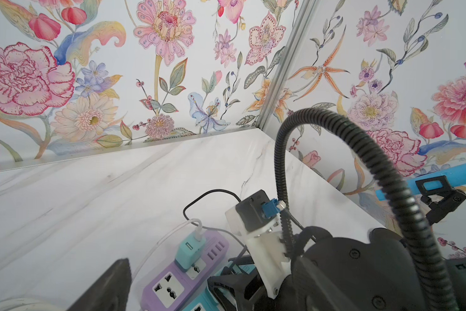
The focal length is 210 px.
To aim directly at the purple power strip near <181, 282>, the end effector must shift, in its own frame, down.
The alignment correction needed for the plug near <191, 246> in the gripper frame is 3.1 centimeters to the left and 16.5 centimeters down.
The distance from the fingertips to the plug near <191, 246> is 22.8 centimeters.
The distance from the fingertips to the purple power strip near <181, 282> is 25.0 centimeters.
